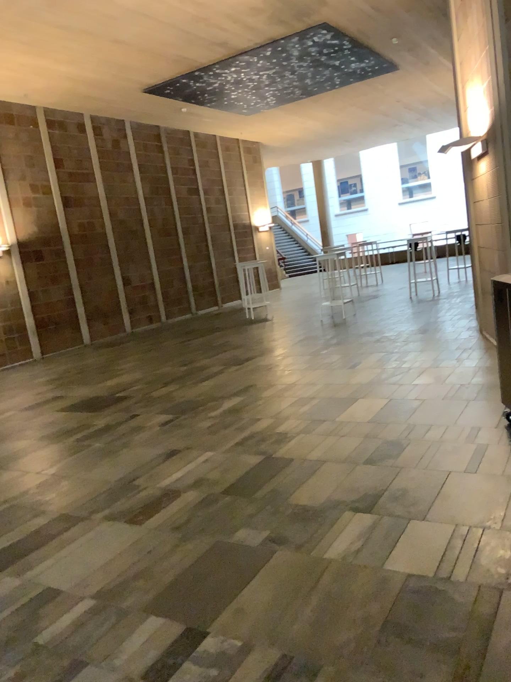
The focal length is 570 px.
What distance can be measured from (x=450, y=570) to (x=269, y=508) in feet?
3.58

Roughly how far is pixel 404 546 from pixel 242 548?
78cm

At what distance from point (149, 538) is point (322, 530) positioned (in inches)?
36.6

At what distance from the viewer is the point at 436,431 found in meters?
3.93

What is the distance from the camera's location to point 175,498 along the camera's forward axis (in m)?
3.49

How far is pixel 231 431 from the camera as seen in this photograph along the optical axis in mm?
4633

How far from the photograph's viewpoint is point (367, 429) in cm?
420

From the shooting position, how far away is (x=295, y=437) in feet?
14.0

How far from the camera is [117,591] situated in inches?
101

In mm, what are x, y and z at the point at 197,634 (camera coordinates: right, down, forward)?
(-231, 1144, 2193)

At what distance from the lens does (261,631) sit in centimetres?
216

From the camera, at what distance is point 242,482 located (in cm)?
358

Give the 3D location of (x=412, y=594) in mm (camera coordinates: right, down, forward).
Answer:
(619, 1012, 2244)

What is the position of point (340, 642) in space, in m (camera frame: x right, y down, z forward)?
(0.30, 1.09, 2.04)

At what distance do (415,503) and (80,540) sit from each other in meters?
1.82

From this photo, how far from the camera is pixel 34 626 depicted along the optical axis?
2.43 meters

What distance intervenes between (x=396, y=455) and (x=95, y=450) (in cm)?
243
